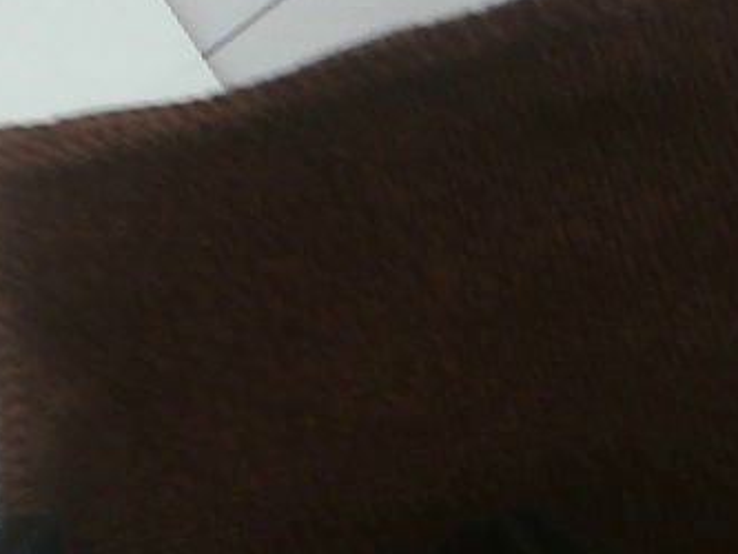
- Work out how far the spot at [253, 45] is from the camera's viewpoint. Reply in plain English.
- 981mm from the camera.
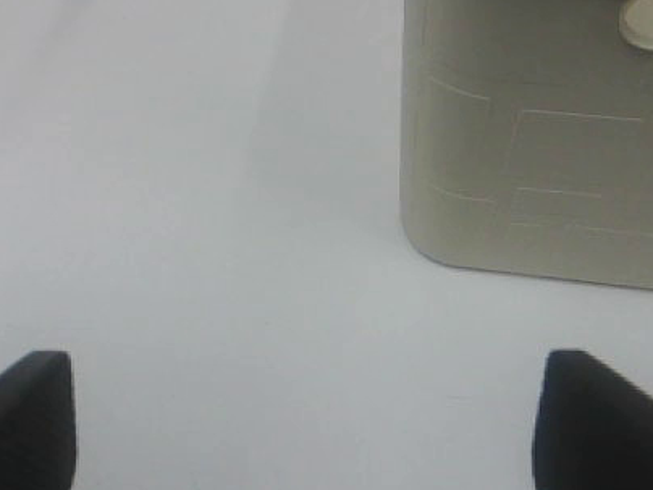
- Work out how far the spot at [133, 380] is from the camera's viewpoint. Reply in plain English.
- 393mm from the camera.
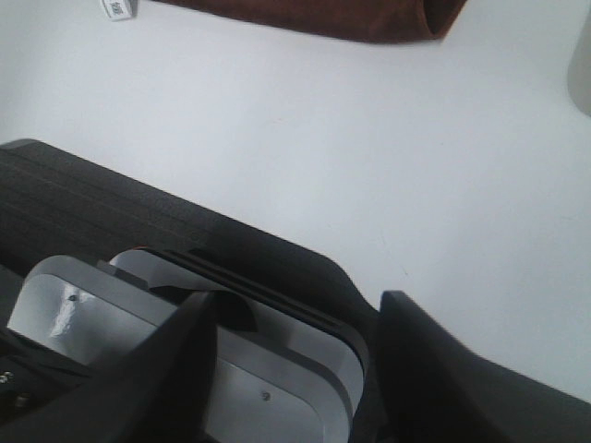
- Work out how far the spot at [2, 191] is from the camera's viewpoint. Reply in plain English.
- 447mm from the camera.
